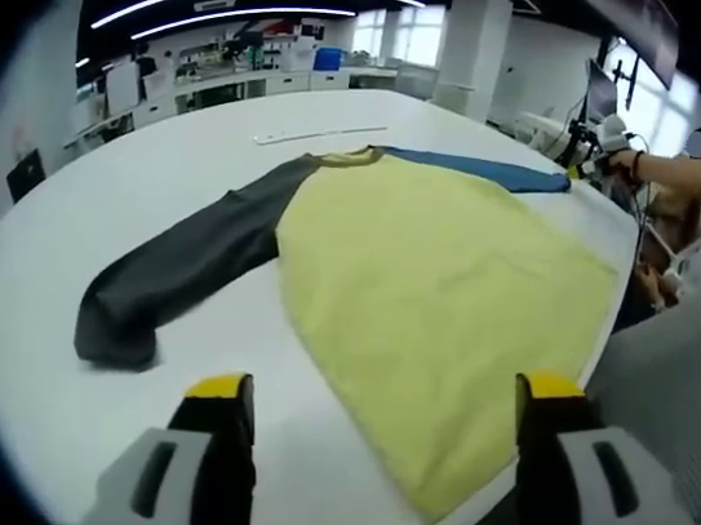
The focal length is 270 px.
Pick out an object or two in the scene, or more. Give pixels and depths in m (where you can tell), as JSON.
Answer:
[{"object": "white round table", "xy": [32, 283]}, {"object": "thin pale strip", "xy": [322, 133], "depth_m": 0.516}]

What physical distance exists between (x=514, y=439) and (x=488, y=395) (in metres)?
0.04

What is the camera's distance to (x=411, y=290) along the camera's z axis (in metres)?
0.21

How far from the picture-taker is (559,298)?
21.0 cm

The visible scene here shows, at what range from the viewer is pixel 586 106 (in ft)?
1.60

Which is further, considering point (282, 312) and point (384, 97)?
point (384, 97)

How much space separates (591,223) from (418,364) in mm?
445

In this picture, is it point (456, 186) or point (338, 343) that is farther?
point (456, 186)

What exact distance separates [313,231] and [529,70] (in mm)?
5017

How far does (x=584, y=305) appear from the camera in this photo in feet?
0.66

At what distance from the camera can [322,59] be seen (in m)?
2.04

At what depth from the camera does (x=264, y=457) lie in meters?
0.12

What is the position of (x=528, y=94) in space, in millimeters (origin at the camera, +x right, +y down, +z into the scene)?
(2834, -2819, 3124)

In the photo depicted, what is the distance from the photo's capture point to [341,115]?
0.65 m

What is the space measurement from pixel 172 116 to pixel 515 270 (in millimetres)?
2510

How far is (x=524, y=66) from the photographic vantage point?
2.92 meters

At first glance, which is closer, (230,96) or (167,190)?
(167,190)

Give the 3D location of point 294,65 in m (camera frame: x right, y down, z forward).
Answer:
(-0.550, -1.752, 1.929)
